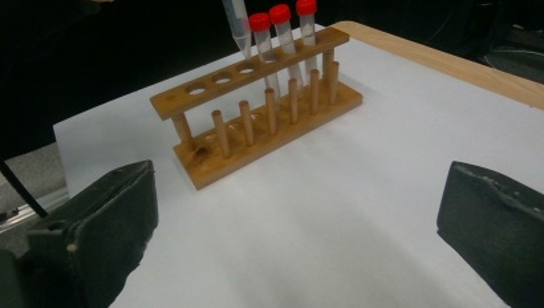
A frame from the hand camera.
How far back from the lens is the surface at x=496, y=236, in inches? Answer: 2.7 in.
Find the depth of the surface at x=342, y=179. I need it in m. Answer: The depth is 0.299 m.
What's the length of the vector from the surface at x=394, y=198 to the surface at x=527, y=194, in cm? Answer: It comes to 22.1 cm.
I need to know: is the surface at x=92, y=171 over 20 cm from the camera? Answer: Yes
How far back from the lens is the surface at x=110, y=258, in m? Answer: It's roughly 0.065 m from the lens.
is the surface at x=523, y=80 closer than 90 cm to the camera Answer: Yes
